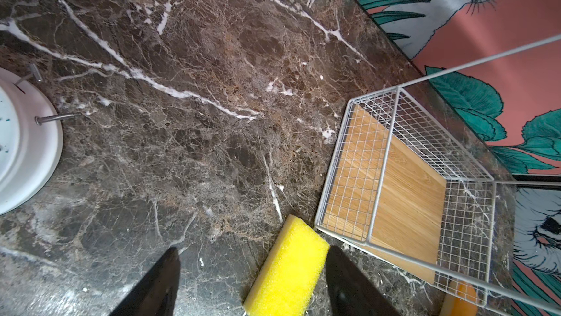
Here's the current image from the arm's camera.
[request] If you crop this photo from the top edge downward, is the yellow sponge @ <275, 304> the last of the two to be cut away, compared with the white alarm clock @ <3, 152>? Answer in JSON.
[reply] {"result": "yes"}
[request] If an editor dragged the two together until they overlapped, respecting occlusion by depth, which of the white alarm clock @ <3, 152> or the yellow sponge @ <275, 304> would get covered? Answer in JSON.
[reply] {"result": "the yellow sponge"}
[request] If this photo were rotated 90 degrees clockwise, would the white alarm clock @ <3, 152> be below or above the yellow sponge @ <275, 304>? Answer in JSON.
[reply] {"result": "above"}
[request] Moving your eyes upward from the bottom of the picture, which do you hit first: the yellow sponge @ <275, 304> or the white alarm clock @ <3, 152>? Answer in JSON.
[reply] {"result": "the yellow sponge"}
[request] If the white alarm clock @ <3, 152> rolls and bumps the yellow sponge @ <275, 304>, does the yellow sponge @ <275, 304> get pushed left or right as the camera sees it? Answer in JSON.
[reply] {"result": "right"}
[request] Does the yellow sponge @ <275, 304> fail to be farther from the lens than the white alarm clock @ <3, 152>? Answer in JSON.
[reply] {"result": "no"}
